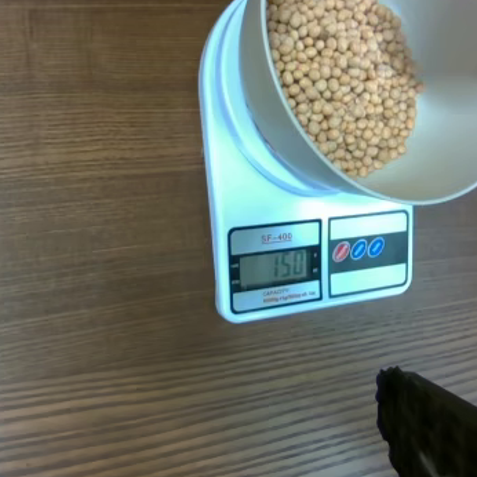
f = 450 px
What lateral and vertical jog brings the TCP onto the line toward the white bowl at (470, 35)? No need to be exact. To center the white bowl on the tool axis, the gripper moves 173 mm to the right and 61 mm up.
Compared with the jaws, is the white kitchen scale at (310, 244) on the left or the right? Relative to my fingers, the white kitchen scale is on my right.
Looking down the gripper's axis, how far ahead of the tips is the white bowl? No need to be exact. The remaining forward travel before the fingers are even with the white bowl is 218 mm.
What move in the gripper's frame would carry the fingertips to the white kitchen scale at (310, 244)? Measured from the fingertips in the gripper frame, the white kitchen scale at (310, 244) lies 85 mm to the right, 65 mm down and 189 mm forward.
